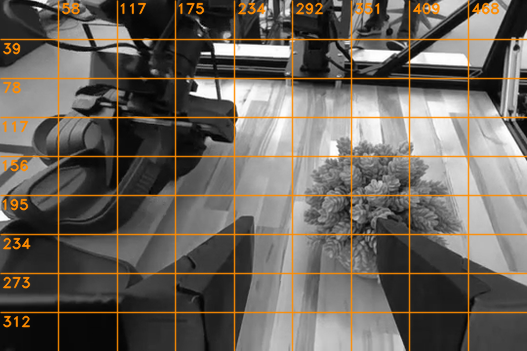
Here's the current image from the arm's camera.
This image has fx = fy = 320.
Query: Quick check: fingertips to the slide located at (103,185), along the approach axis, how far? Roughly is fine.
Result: Looks like 26 cm.
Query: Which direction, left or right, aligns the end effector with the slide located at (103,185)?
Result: That's left.
